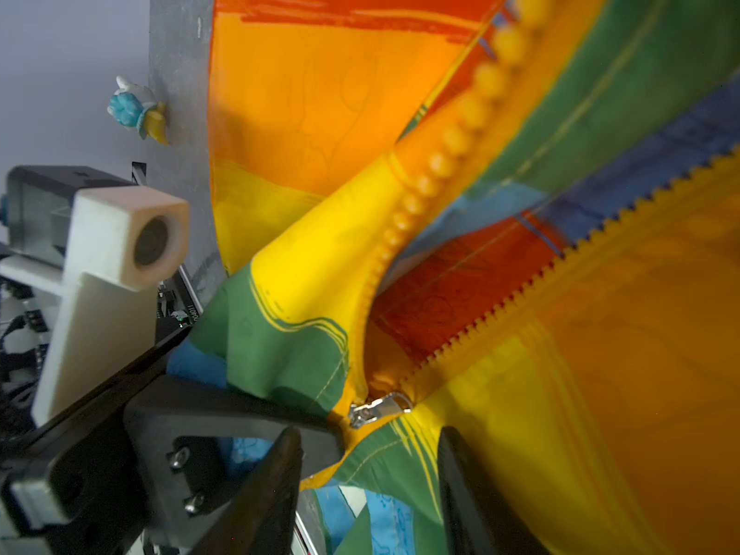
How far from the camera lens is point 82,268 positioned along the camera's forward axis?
10.0cm

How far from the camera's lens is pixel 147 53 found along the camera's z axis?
378 mm

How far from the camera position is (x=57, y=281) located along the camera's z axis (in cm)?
10.1

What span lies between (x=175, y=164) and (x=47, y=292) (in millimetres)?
289

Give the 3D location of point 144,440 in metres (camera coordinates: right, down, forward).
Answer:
(-0.082, 0.056, 0.115)

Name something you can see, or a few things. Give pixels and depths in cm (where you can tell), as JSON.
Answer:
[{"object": "silver zipper slider", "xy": [376, 408], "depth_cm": 10.8}, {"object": "orange-yellow zipper teeth", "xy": [593, 241]}]

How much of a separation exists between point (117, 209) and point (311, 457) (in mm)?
105

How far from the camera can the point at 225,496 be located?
0.224ft

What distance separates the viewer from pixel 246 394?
0.411ft

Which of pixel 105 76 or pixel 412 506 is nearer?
pixel 412 506

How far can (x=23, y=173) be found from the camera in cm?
9.9

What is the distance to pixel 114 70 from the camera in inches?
15.07

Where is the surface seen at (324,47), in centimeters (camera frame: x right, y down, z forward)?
(-1.3, -6.1, 8.7)

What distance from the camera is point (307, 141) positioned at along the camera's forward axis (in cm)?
10.3

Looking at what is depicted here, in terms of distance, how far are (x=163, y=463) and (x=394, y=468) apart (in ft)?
0.28

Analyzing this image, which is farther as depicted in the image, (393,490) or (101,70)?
(101,70)

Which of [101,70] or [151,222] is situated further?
[101,70]

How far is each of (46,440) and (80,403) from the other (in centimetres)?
1.5
